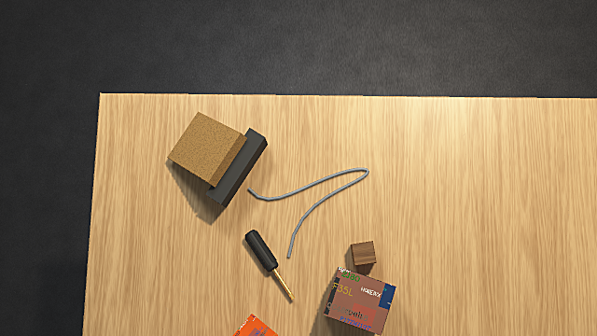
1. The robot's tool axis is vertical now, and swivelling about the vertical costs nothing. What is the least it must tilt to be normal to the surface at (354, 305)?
0 degrees
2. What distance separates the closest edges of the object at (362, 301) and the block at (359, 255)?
10 mm
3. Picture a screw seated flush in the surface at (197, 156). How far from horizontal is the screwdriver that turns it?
56 degrees
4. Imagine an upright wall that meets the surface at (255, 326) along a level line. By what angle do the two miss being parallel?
37 degrees
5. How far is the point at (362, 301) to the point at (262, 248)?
190 mm
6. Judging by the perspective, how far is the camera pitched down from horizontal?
80 degrees
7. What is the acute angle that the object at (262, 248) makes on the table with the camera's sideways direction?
56 degrees
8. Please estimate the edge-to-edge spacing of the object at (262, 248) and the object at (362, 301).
52 mm
